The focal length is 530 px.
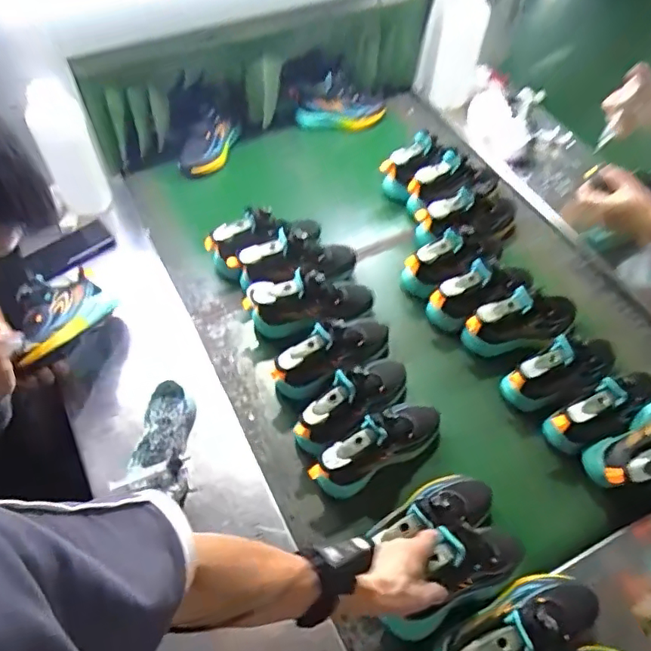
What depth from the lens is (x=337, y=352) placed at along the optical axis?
2.820 feet

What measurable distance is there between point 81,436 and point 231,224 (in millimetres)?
454

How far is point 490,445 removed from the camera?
915mm

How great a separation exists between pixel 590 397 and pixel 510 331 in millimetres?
172

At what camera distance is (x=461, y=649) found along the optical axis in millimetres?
589

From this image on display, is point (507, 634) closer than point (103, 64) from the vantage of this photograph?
Yes

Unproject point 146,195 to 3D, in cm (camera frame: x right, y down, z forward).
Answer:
(-40.6, -29.2, 122.6)

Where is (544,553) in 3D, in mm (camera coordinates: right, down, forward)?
(348, 364, 834)

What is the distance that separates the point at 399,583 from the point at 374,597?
34 millimetres

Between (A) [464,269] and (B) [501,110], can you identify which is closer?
(A) [464,269]

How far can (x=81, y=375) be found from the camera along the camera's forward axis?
0.878 meters

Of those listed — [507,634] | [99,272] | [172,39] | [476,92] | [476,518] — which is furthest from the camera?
[476,92]

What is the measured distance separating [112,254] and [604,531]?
39.52 inches

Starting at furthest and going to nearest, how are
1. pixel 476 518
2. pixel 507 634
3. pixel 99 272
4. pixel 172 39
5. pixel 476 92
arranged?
pixel 476 92 > pixel 99 272 > pixel 172 39 > pixel 476 518 > pixel 507 634

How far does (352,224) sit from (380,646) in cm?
79.9

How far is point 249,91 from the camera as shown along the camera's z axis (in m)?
1.200

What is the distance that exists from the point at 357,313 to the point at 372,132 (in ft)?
1.813

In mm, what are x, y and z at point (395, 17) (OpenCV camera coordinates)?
(149, -659, 1192)

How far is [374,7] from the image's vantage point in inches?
44.80

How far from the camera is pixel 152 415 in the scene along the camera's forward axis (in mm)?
822

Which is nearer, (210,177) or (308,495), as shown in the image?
(308,495)

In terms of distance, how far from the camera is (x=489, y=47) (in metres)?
1.277

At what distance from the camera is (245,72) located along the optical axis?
1130mm
